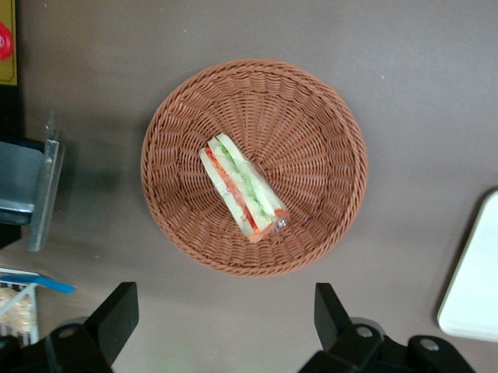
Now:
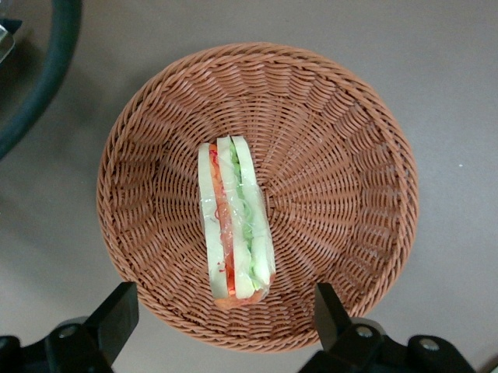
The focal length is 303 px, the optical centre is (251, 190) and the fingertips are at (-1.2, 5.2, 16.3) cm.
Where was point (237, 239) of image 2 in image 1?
[246, 198]
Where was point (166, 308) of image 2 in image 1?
[215, 260]
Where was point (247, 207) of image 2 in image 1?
[244, 176]
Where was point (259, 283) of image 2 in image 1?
[269, 216]
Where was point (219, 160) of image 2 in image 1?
[214, 155]
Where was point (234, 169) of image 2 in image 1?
[226, 157]
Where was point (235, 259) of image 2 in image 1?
[249, 209]
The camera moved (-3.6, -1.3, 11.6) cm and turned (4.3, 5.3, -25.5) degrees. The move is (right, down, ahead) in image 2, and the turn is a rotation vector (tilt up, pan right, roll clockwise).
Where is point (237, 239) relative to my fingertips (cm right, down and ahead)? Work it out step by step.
In image 1: (246, 198)
Lens distortion: small
Corrected for the turn = (246, 198) rotated by (-4.3, -5.3, 25.5) degrees = (211, 211)
Disparity in y = 211 − 239 = -28 px
Pixels from centre = 211 − 190 = 21 px
Depth = (focal length × move down − pixels from centre × move ahead) ÷ disparity = (303 × (-1.3) − 21 × 11.6) ÷ (-28) = (-393.9 − 243.6) ÷ (-28) = -637.5 ÷ (-28) = 22.8 cm
Right of the camera = (x − centre x) × depth ÷ focal length = (237 − 251) × 22.8 ÷ 303 = -1.1 cm
Down from the camera = (y − centre y) × depth ÷ focal length = (239 − 190) × 22.8 ÷ 303 = 3.7 cm
Offset = (right, down, depth) − fingertips = (-1.1, 3.7, 22.8) − (-1.2, 5.2, 16.3) = (0.1, -1.5, 6.5) cm
Is that point where the fingertips would close? no
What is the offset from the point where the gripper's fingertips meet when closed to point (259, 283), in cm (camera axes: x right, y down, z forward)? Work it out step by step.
In image 1: (269, 216)
Lens distortion: small
Corrected for the turn = (269, 216) rotated by (-4.3, -5.3, 25.5) degrees = (224, 238)
Disparity in y = 238 − 283 = -45 px
Pixels from centre = 238 − 190 = 48 px
Depth = (focal length × move down − pixels from centre × move ahead) ÷ disparity = (303 × (-1.3) − 48 × 11.6) ÷ (-45) = (-393.9 − 556.8) ÷ (-45) = -950.7 ÷ (-45) = 21.1 cm
Right of the camera = (x − centre x) × depth ÷ focal length = (259 − 251) × 21.1 ÷ 303 = 0.6 cm
Down from the camera = (y − centre y) × depth ÷ focal length = (283 − 190) × 21.1 ÷ 303 = 6.5 cm
Offset = (right, down, depth) − fingertips = (0.6, 6.5, 21.1) − (-1.2, 5.2, 16.3) = (1.8, 1.3, 4.8) cm
Is that point where the fingertips would close? no
